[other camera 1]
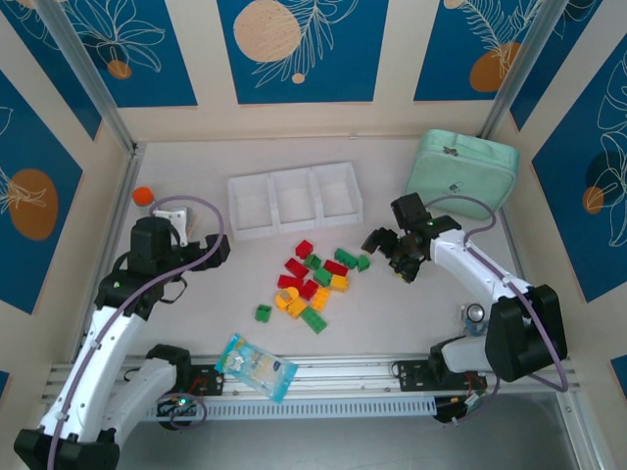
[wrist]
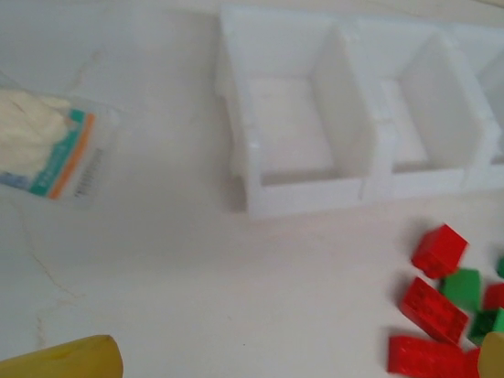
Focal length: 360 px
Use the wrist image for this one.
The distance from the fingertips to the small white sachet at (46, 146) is 0.30 m.
